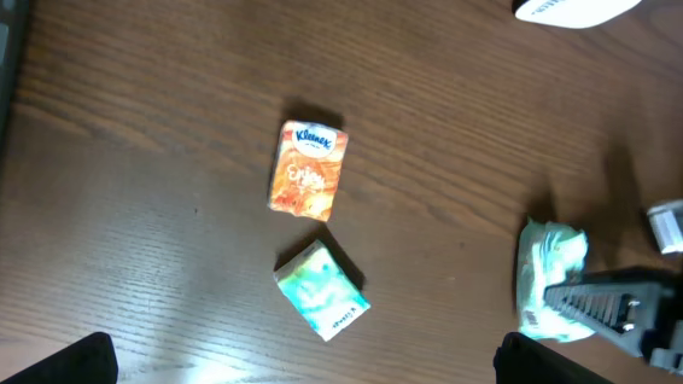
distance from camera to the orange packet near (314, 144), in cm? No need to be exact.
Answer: 31cm
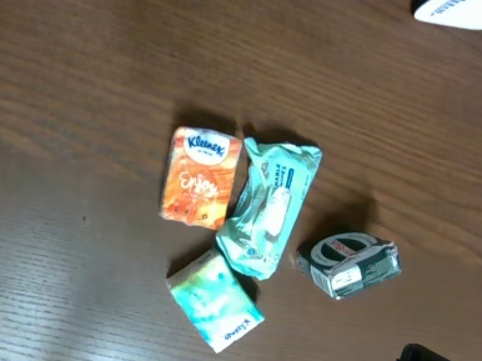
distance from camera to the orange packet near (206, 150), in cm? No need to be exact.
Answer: 31cm
